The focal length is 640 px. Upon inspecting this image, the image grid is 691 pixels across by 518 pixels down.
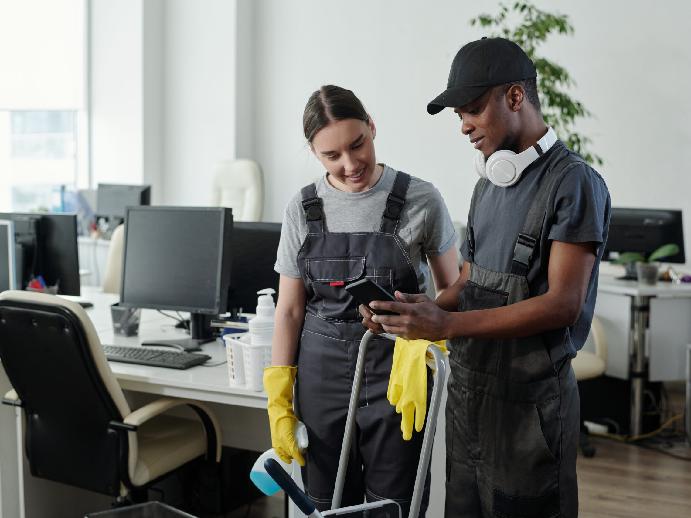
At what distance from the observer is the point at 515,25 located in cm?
509

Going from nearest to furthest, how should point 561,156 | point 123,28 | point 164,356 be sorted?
point 561,156
point 164,356
point 123,28

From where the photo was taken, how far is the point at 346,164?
1.48 m

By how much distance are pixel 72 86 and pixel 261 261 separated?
4.71 metres

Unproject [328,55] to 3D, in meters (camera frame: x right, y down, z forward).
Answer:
(-0.16, -1.87, 5.87)

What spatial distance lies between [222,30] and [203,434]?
15.0 ft

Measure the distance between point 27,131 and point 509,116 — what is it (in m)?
5.78

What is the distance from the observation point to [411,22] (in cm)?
550

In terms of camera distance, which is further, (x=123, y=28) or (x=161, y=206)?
(x=123, y=28)

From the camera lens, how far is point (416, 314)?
1131mm

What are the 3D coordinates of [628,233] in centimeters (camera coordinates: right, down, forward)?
(167, -15, 375)

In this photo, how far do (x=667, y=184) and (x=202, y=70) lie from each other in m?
4.08

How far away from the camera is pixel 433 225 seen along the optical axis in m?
1.53

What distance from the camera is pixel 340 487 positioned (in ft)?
4.75

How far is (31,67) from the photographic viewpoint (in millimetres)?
5802

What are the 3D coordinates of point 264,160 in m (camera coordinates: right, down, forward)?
(-0.78, -0.96, 6.21)

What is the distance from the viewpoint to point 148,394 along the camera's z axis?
2.47 m

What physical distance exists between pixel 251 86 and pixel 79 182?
1913mm

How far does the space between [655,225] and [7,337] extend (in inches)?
132

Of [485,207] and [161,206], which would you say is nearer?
[485,207]

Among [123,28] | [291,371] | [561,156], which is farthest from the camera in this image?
[123,28]

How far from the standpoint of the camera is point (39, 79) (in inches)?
231

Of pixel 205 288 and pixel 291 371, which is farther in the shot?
pixel 205 288
